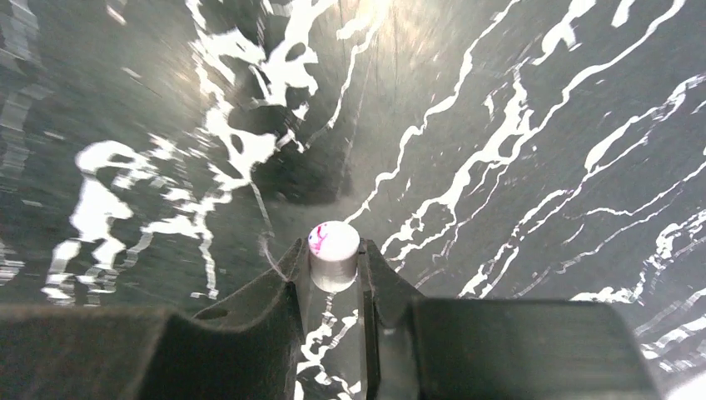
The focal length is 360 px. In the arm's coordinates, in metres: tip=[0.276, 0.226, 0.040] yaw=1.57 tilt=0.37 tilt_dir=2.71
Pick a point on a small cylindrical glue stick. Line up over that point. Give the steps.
Small cylindrical glue stick: at (334, 237)
Where the gripper would land: (334, 246)
Offset right in the image ≈ -0.001 m
Offset up in the image ≈ 0.010 m
Image right, in the arm's axes = (cos(yaw), sin(yaw)) = (cos(1.57), sin(1.57)) = (0.001, 1.000)
Image up, in the arm's axes = (-sin(yaw), cos(yaw)) = (-1.000, 0.001)
Move = offset right × image right + offset up × image up = -0.001 × (0.001, 1.000) + 0.010 × (-1.000, 0.001) = (-0.010, -0.001) m
New position = tip + move = (0.276, 0.226) + (-0.010, -0.001) = (0.266, 0.225) m
Length of the move = √((-0.010)² + (-0.001)²) = 0.010 m
Lined up already (within 0.02 m)? 0.010 < 0.02, so yes
